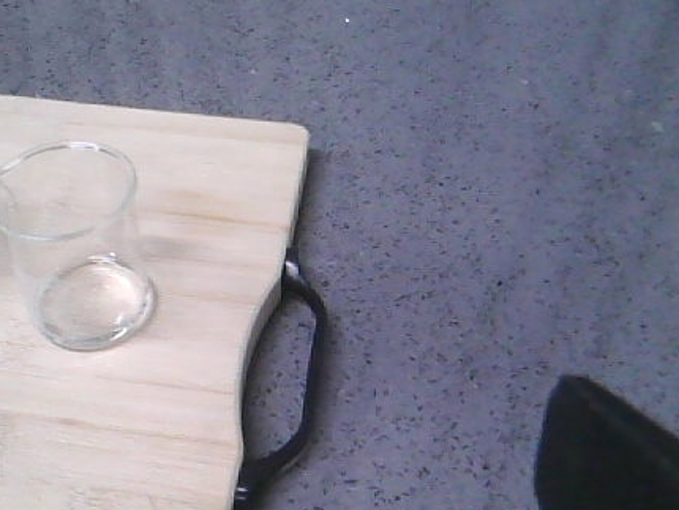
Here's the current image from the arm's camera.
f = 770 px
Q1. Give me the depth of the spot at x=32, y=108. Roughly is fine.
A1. About 38 centimeters from the camera.

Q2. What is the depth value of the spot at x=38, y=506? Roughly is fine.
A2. About 24 centimeters from the camera.

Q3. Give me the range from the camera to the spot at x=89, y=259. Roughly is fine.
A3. 27 centimeters from the camera.

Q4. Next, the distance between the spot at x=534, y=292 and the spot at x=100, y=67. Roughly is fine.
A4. It comes to 27 centimeters.

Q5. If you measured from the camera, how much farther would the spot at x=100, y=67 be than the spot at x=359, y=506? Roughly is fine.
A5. Around 18 centimeters, I think.

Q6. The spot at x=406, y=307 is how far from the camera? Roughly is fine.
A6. Depth: 32 centimeters.

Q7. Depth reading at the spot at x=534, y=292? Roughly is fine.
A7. The spot at x=534, y=292 sits about 33 centimeters away.

